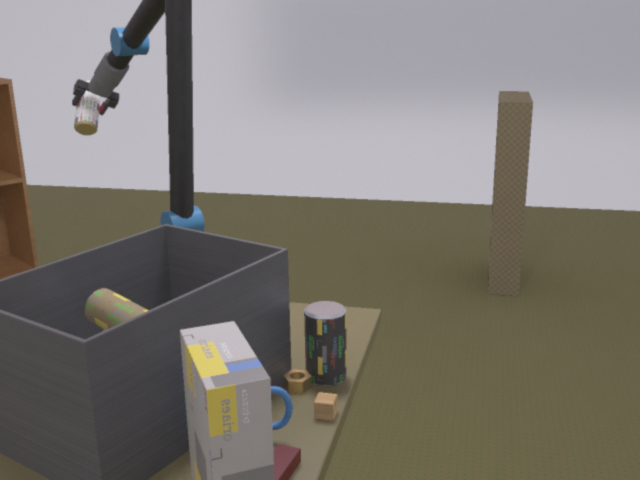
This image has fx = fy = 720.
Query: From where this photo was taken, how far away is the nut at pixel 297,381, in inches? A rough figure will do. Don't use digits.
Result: forty-three inches
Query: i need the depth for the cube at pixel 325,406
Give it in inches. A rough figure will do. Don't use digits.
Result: forty inches
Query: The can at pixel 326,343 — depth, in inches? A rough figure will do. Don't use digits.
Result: forty-three inches
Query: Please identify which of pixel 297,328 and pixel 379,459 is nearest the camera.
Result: pixel 297,328
